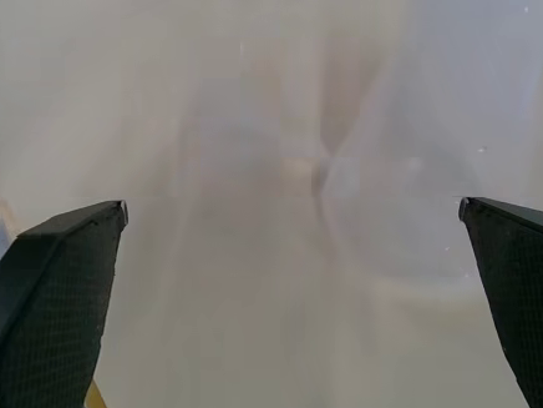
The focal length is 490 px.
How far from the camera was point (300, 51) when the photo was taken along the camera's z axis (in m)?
0.342

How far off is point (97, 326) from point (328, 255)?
150 millimetres

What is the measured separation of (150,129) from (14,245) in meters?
0.227

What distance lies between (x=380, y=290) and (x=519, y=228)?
0.439 ft

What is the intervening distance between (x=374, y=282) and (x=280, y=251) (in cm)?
4.4

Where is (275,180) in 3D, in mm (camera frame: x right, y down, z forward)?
(2, -13, 258)

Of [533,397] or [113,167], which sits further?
[113,167]

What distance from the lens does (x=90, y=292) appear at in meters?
0.082

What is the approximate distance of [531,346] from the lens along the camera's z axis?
0.251 feet

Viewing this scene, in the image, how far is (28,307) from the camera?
6.2cm

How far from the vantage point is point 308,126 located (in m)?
0.285

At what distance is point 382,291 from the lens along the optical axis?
21.0 cm

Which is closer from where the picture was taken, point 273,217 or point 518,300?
point 518,300

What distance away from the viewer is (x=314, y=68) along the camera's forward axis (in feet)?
1.072

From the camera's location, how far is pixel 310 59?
334 millimetres

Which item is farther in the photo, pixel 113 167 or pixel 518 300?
pixel 113 167

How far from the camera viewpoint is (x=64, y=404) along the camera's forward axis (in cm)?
7.1

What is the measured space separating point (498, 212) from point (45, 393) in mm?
78

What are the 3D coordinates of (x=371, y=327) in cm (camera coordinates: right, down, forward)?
(4.0, 4.9, 19.9)

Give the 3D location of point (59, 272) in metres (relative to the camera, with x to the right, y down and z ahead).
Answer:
(-0.030, 0.010, 0.070)

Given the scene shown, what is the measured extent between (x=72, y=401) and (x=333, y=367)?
0.130 m
